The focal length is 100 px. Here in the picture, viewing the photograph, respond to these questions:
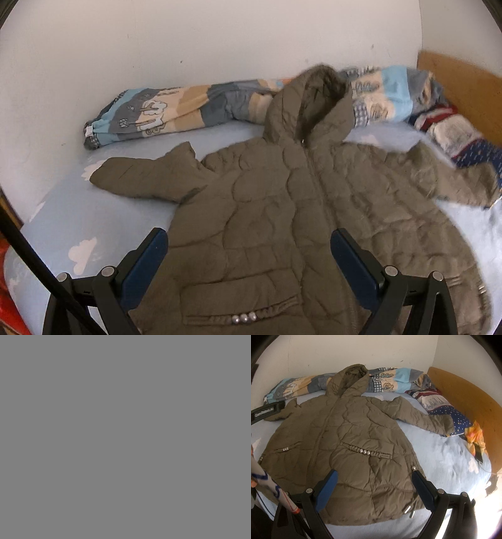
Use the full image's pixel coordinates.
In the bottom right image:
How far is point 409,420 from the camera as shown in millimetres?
429

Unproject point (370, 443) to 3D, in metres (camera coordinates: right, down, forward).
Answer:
(-0.014, 0.002, 0.282)

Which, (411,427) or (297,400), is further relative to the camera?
(297,400)

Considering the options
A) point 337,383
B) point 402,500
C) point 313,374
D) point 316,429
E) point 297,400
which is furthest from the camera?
point 313,374

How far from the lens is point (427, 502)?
0.209 ft

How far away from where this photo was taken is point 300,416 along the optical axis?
344mm

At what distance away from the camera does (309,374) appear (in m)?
0.82

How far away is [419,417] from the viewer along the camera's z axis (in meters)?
0.46

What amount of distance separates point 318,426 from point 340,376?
40.5 cm

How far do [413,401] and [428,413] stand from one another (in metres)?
0.18

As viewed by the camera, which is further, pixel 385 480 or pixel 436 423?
pixel 436 423

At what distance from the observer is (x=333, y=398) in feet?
1.63

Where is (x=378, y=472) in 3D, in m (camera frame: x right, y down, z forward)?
(0.009, 0.069, 0.224)

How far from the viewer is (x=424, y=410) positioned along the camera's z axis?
0.59 m

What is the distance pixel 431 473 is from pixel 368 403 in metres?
0.41

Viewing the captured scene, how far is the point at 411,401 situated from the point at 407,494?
0.66 metres

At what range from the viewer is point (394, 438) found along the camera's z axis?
1.025 feet
